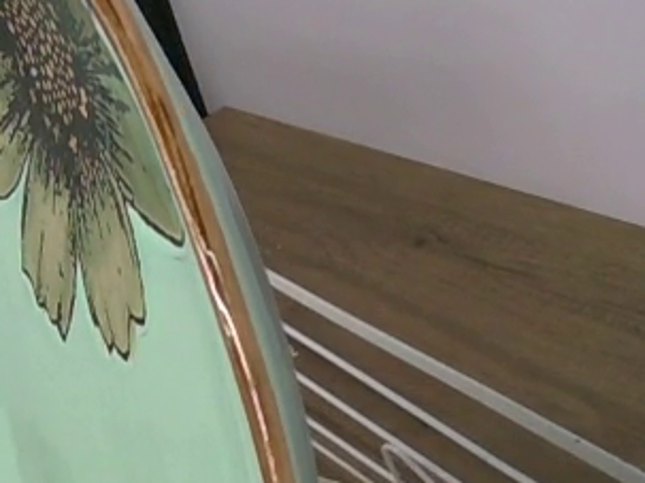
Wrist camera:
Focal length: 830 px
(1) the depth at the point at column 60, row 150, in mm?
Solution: About 143 millimetres.
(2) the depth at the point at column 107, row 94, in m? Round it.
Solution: It's about 0.12 metres away.
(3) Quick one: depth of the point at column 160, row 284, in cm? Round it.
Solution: The camera is 12 centimetres from the point at column 160, row 284.
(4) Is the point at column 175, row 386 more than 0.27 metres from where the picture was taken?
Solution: no
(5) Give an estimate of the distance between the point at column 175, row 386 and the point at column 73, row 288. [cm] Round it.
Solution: Estimated: 4 centimetres.
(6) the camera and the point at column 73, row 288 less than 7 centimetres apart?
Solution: no
